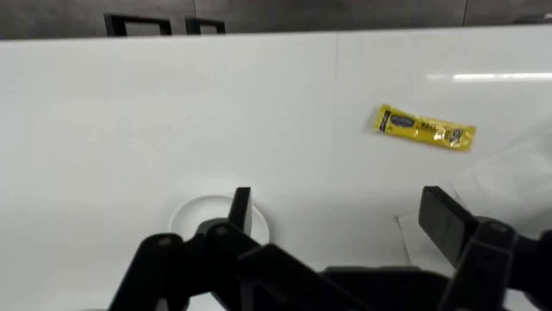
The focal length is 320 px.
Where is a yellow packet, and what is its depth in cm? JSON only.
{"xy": [424, 128], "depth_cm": 33.9}
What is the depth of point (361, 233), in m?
0.397
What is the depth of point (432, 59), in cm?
31.7
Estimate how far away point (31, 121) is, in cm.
35.2
